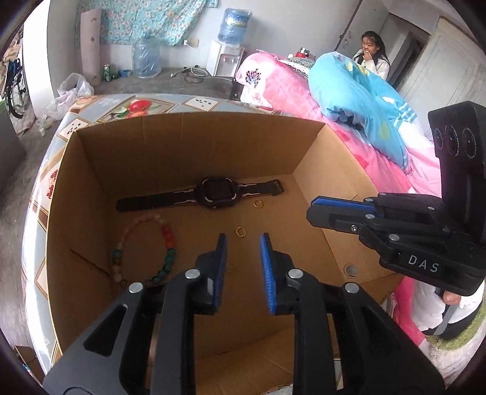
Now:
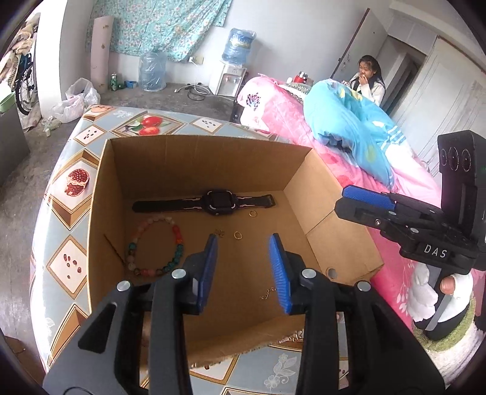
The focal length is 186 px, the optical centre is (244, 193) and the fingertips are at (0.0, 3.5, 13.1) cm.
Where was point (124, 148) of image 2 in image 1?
[94, 137]
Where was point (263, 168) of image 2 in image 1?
[267, 148]
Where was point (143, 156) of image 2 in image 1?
[119, 143]
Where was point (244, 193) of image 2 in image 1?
[247, 180]
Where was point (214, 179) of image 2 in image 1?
[209, 165]
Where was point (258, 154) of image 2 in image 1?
[260, 131]
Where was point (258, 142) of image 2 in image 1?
[259, 116]
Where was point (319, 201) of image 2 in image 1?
[335, 184]
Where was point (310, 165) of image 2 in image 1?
[323, 142]
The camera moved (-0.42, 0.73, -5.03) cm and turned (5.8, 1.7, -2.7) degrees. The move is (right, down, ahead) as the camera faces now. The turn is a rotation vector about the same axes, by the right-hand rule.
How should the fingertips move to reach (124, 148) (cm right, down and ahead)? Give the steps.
In image 1: (94, 137)
Lens distortion: too large to triangulate
Depth ≈ 18.2 cm
Right of the camera ≈ -14.2 cm
Down from the camera ≈ -5.3 cm
From the fingertips = (right, down, depth) − fingertips = (-14.2, -5.3, 18.2) − (0.0, 3.5, 13.1) = (-14.2, -8.8, 5.1) cm
Between the fingers? no
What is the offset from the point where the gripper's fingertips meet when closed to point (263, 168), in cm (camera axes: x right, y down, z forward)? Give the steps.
In image 1: (267, 148)
Lens distortion: small
Without the rotation = (267, 148) rotated by (-5.8, -1.7, 2.7) degrees = (263, 169)
Shift in y = 169 − 168 = 1 px, too small to triangulate
Depth ≈ 29.7 cm
Right of the camera = (x − centre x) × depth ÷ focal length = (263 − 244) × 29.7 ÷ 186 = 3.0 cm
Down from the camera = (y − centre y) × depth ÷ focal length = (168 − 193) × 29.7 ÷ 186 = -4.0 cm
From the fingertips = (right, down, depth) − fingertips = (3.0, -4.0, 29.7) − (0.0, 3.5, 13.1) = (3.0, -7.5, 16.6) cm
Between the fingers? no
